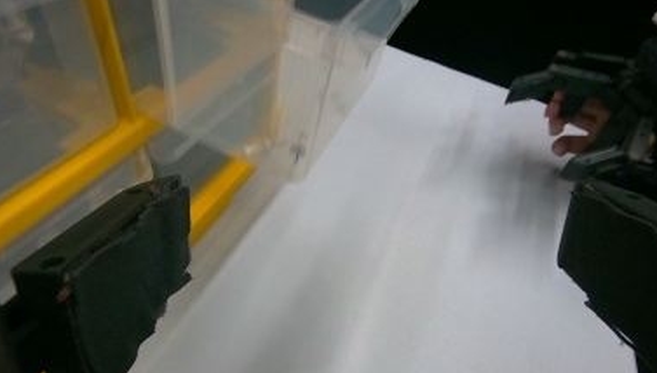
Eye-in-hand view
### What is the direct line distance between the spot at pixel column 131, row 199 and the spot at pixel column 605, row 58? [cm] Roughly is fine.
39 cm.

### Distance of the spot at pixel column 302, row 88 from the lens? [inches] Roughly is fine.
6 in.

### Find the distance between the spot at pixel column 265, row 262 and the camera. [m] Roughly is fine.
0.28 m.

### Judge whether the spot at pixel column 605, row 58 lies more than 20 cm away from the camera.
Yes.

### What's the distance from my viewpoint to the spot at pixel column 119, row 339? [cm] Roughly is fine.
7 cm.

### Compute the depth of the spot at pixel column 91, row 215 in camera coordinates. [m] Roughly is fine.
0.07 m.

